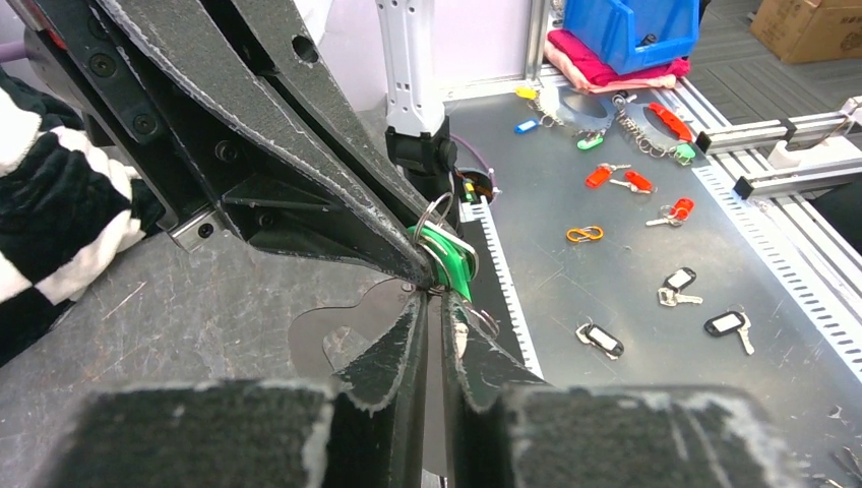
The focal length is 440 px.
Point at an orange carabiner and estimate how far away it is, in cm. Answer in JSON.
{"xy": [585, 234], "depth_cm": 62.2}
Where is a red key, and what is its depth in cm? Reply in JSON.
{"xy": [641, 183], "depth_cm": 67.6}
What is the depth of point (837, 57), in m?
2.372
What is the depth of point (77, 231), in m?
0.553
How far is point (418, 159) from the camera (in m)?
0.576
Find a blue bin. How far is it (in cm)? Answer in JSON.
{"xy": [612, 24], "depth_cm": 79.2}
